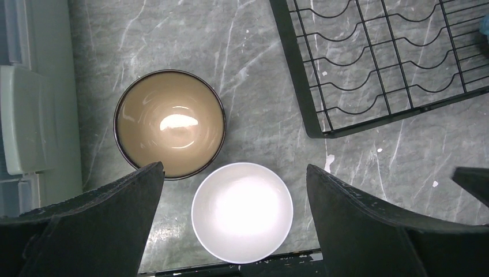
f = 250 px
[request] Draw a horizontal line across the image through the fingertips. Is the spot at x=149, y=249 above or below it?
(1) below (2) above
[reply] (1)
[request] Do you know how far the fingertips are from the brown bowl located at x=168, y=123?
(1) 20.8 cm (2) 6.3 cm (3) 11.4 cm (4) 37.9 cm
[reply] (1)
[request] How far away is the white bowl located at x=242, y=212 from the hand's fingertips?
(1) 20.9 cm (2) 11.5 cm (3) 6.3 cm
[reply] (1)
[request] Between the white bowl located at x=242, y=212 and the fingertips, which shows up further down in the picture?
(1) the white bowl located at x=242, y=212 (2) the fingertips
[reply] (1)
